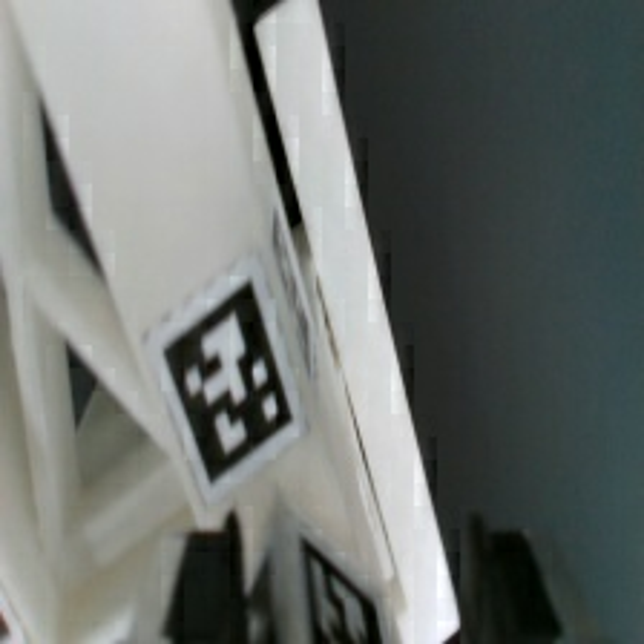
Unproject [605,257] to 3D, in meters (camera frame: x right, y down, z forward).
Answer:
(0.126, -0.015, 0.206)

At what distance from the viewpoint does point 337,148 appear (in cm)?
15.8

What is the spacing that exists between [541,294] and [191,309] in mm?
162

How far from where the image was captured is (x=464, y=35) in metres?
0.180

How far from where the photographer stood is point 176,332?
0.371 feet

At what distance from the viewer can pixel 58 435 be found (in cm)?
14.4

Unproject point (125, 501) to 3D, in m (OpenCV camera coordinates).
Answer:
(-0.065, 0.034, 0.148)

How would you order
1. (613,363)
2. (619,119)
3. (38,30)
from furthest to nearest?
(613,363) → (619,119) → (38,30)

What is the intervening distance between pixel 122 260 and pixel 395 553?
137mm

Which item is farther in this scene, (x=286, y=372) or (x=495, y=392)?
(x=495, y=392)

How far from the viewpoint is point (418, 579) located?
0.668 feet

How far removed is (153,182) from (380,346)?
0.096 metres

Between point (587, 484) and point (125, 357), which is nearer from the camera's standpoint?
point (125, 357)

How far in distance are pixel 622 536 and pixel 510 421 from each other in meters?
0.081

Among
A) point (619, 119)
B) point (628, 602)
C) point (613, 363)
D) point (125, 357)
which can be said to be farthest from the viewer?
point (628, 602)

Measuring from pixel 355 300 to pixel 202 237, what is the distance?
0.075 meters

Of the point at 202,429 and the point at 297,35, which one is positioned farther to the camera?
the point at 297,35

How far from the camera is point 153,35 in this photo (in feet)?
0.328

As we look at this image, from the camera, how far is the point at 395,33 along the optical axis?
17.7 centimetres

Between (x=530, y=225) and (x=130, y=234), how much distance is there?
16.4 centimetres

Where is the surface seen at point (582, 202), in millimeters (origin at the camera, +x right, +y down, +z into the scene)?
(111, -28, 199)

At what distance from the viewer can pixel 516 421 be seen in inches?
8.71

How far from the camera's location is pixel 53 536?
0.144 m
